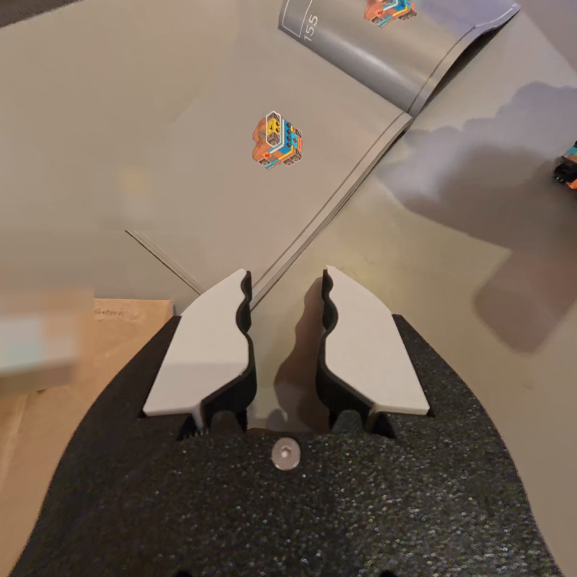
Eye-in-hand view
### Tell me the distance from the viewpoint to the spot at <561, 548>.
12.4 centimetres

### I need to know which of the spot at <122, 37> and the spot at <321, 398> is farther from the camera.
the spot at <122, 37>

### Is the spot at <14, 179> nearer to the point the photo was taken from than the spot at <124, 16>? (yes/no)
yes

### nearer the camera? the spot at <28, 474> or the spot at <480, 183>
the spot at <28, 474>

